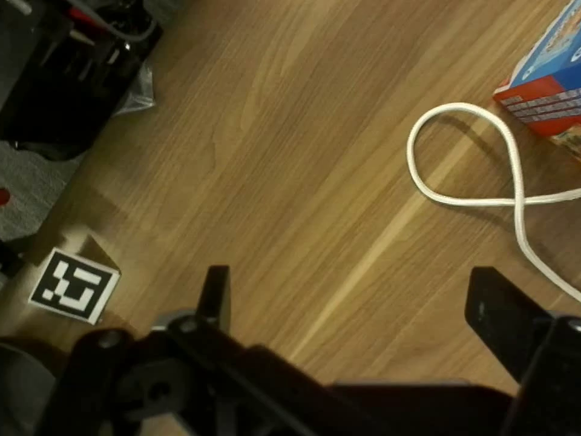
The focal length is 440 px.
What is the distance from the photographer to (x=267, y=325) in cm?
45.1

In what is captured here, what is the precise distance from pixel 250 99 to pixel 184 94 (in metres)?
0.06

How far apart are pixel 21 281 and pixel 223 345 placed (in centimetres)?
44.6

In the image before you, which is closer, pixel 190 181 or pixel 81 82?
pixel 81 82

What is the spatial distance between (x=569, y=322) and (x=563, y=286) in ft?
1.13

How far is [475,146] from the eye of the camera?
410 millimetres

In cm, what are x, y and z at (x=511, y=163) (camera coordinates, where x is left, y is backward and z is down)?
(-19.7, -41.0, -4.9)

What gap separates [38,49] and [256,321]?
305mm

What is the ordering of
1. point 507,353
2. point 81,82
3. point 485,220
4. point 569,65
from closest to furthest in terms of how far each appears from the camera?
point 507,353 → point 569,65 → point 81,82 → point 485,220

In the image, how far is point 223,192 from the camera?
43.1 cm

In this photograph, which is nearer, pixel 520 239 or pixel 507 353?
pixel 507 353

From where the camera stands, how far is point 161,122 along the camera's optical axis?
1.382 feet

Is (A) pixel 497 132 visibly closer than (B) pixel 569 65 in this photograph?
No

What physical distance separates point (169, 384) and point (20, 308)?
0.44m

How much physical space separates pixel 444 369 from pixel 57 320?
0.40 metres

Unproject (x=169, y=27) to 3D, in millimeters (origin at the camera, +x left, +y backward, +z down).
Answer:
(112, -405, -176)

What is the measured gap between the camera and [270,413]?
80 millimetres

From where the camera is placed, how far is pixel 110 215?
17.33 inches

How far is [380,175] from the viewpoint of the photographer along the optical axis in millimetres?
419

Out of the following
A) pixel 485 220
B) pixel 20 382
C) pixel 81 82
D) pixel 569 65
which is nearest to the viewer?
pixel 569 65

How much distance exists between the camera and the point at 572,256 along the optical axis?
420 mm

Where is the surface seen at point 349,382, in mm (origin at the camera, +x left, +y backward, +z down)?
(-59, -455, 167)

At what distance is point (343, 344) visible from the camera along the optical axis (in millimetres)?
449
